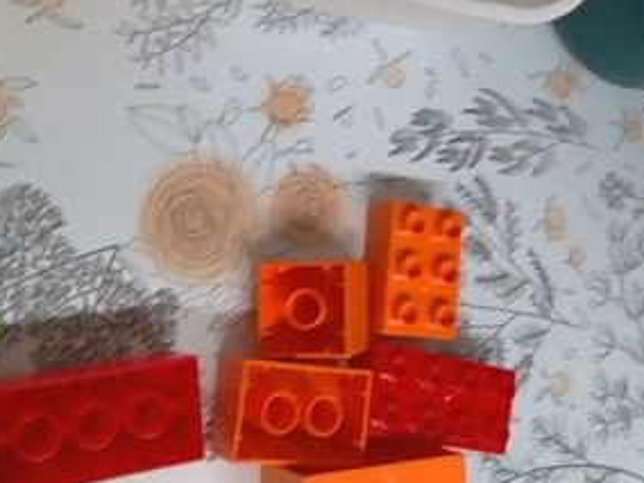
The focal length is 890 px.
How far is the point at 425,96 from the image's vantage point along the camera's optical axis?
0.351 meters

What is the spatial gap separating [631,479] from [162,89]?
264mm

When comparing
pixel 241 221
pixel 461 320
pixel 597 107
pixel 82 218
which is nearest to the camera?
pixel 82 218

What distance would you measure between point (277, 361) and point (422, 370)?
59 millimetres

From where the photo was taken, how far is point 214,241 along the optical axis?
307mm

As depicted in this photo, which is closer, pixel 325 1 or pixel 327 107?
pixel 325 1

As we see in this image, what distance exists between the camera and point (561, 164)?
0.384 m

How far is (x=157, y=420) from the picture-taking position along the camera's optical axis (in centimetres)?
27.5

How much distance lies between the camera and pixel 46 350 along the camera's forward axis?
0.281m

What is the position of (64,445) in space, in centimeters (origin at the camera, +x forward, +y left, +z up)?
(26.2, 7.3, -5.7)

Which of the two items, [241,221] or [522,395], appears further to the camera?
[522,395]

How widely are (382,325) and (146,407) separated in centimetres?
8.8

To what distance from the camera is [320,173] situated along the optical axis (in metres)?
0.327

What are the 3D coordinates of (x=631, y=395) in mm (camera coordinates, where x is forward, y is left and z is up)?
(399, -138, -68)

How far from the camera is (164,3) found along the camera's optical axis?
300 mm

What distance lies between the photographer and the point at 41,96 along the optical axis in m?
0.280

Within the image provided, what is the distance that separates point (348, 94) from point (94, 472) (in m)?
0.158

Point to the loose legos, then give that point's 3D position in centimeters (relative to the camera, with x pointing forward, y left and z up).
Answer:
[307,409], at (29.8, 0.4, -5.4)
